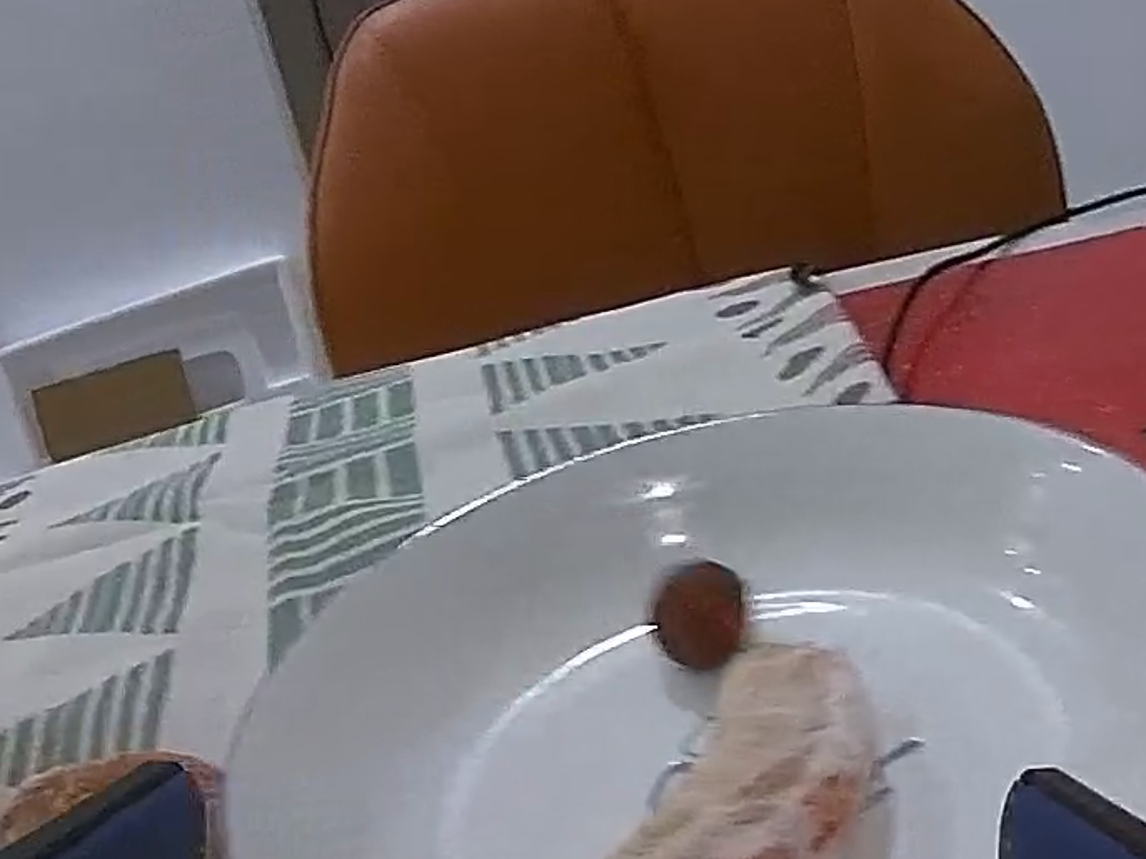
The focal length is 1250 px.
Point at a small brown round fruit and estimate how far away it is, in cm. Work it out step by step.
Location: (696, 611)
Endpoints: (699, 559), (699, 676)
Span in pixels = 676 - 559 = 117 px
Physical span: about 2.7 cm
Distance = focal length * physical span / span in pixels = 1250 * 2.7 / 117 = 28.8 cm
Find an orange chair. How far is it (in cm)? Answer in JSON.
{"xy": [686, 127], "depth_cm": 78.8}
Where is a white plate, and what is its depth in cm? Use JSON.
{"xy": [1060, 509], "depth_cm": 26.6}
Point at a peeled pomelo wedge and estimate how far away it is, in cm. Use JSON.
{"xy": [738, 836], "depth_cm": 21.1}
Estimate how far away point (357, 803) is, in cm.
25.1
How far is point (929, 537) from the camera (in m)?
0.29
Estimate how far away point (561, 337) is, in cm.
53.1
